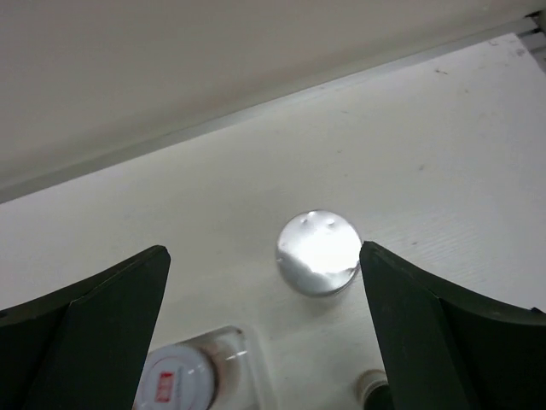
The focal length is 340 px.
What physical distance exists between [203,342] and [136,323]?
261 millimetres

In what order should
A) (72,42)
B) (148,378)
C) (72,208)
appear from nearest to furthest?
(148,378) < (72,42) < (72,208)

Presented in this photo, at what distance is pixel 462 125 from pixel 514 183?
3.45 inches

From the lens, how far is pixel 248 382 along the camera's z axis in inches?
13.21

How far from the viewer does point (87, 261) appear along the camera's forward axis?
0.410 m

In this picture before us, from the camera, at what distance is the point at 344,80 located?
0.443m

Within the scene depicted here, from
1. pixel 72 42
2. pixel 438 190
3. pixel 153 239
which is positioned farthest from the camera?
pixel 153 239

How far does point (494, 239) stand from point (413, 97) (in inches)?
7.63

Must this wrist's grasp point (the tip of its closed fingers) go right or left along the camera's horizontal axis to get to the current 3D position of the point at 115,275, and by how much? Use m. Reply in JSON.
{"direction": "left", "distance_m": 0.045}

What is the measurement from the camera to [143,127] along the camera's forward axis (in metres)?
0.444

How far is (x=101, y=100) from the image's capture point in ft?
1.248

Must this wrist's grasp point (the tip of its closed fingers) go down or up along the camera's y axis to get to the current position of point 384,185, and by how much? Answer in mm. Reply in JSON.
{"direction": "up", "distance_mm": 45}

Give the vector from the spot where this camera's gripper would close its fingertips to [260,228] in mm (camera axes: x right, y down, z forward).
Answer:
(-11, 4, 242)

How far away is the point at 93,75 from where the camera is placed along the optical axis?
1.139ft

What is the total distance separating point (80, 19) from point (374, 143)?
32.5 cm

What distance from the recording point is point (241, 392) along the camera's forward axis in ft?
1.093

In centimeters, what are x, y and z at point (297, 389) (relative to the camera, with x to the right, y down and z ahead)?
(2.2, 17.9, 32.9)

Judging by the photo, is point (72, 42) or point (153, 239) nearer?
point (72, 42)

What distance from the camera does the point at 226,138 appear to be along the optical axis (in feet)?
1.440

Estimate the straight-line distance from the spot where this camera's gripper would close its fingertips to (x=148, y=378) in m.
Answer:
0.185

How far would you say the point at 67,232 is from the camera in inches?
16.85

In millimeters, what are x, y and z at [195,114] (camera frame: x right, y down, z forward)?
(-105, -124, 448)

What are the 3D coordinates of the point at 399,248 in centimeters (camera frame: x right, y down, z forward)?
(13.4, 4.4, 35.9)

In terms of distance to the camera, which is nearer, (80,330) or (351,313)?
(80,330)

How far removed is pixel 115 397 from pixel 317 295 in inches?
5.54

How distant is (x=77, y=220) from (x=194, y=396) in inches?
11.61

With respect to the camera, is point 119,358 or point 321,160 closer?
point 119,358
